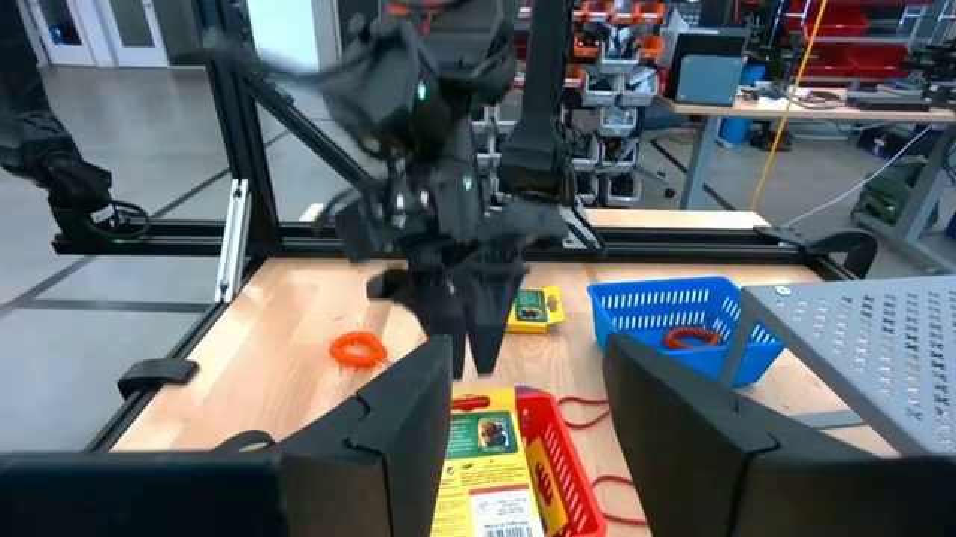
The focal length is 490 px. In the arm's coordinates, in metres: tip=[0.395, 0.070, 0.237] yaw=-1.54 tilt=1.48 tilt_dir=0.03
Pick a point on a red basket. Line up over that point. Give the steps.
Red basket: pixel (539, 415)
Spot straight below the gripper: below the picture
Error right in the picture ≈ 0.027 m
Error up in the picture ≈ 0.171 m
Picture right, in the arm's axes = (cos(yaw), sin(yaw)) = (cos(-1.54), sin(-1.54)) = (0.031, -1.000)
Picture up, in the arm's axes = (-sin(yaw), cos(yaw)) = (1.000, 0.031)
Move = error right * picture right + error up * picture up = 0.027 * (0.031, -1.000) + 0.171 * (1.000, 0.031) = (0.172, -0.022) m
Goal = tip + move = (0.395, 0.070) + (0.172, -0.022) = (0.567, 0.048) m
Length of the move = sqrt(0.172^2 + (-0.022)^2) = 0.173 m
Lined up before the move (within 0.02 m)? 0.173 >= 0.02, so no
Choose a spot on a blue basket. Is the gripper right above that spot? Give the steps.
Blue basket: pixel (638, 308)
Spot straight below the gripper: below the picture
Error right in the picture ≈ 0.146 m
Error up in the picture ≈ 0.338 m
Picture right, in the arm's axes = (cos(yaw), sin(yaw)) = (cos(-1.54), sin(-1.54)) = (0.031, -1.000)
Picture up, in the arm's axes = (-sin(yaw), cos(yaw)) = (1.000, 0.031)
Move = error right * picture right + error up * picture up = 0.146 * (0.031, -1.000) + 0.338 * (1.000, 0.031) = (0.343, -0.136) m
Goal = tip + move = (0.395, 0.070) + (0.343, -0.136) = (0.738, -0.066) m
Length of the move = sqrt(0.343^2 + (-0.136)^2) = 0.369 m
Lined up (within 0.02 m)? 0.369 >= 0.02, so no
